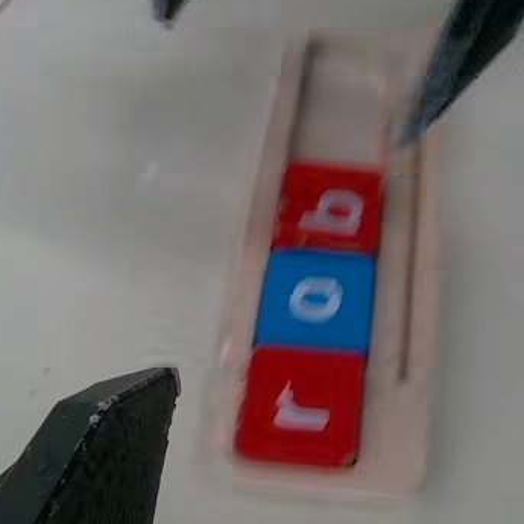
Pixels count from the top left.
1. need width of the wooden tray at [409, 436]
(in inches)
2.4
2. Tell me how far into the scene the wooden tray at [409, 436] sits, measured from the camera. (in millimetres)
155
